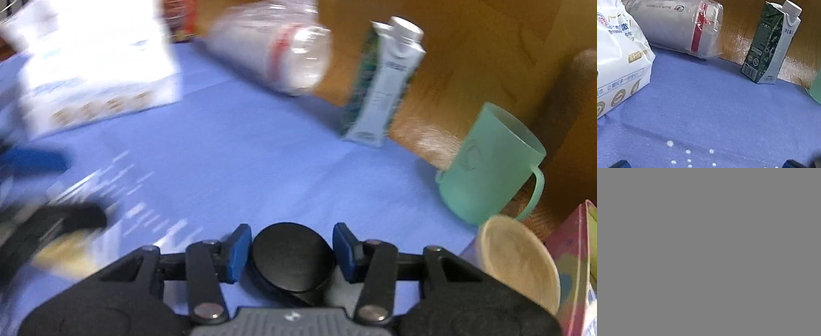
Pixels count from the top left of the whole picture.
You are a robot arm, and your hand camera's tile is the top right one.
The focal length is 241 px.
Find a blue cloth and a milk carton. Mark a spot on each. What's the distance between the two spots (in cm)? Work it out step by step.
Blue cloth: pixel (720, 111), depth ~ 25.0 cm
Milk carton: pixel (771, 43), depth ~ 32.7 cm
Difference across the image ~ 12.2 cm
Depth difference = 32.7 - 25.0 = 7.7 cm
Straight-line distance = sqrt(difference across the image**2 + depth difference**2) = sqrt(12.2**2 + 7.7**2) = 14.4 cm
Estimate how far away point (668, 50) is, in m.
0.339
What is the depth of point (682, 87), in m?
0.264
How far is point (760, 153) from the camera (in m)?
0.213
